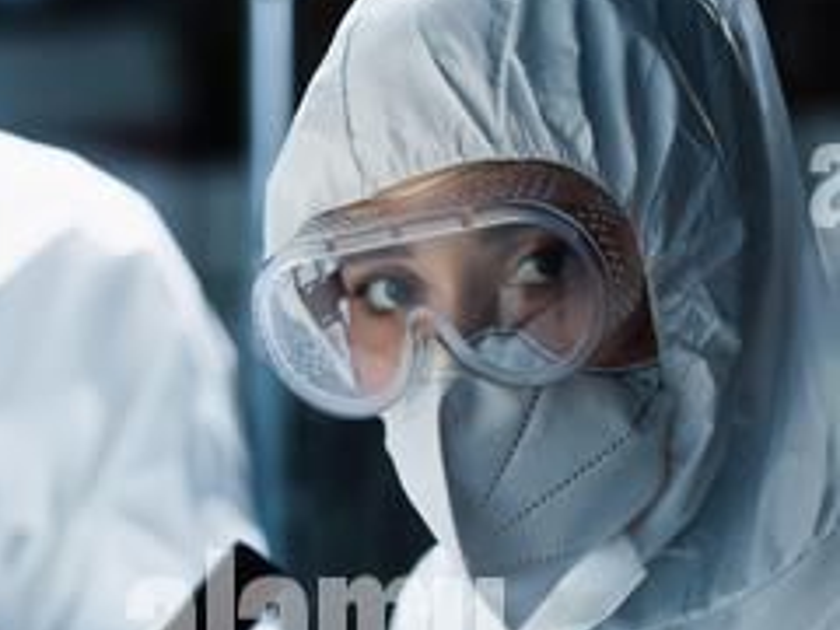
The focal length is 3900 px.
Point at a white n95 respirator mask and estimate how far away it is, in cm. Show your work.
Position in the image: (530, 467)
Endpoints: (400, 481), (666, 449)
Apparent size = √((666 - 400)² + (481 - 449)²) = 268 px
Actual size ≈ 11.3 cm
Distance from the camera = focal length × actual size / apparent size = 3900 × 11.3 / 268 = 164.4 cm
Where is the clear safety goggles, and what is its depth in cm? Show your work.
Position in the image: (446, 292)
Endpoints: (257, 330), (628, 257)
Apparent size = √((628 - 257)² + (330 - 257)²) = 378 px
Actual size ≈ 15.7 cm
Distance from the camera = focal length × actual size / apparent size = 3900 × 15.7 / 378 = 162.0 cm
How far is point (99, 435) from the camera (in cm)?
214.4
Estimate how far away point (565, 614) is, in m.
1.69
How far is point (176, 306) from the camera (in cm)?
216.2
